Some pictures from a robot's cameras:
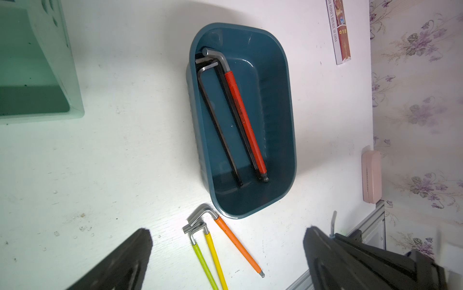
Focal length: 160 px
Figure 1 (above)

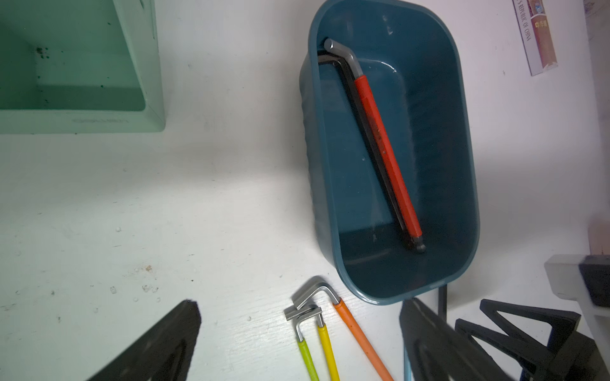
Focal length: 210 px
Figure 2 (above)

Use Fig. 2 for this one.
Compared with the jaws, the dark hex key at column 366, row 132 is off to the right.
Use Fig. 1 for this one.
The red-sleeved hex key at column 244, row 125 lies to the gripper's right.
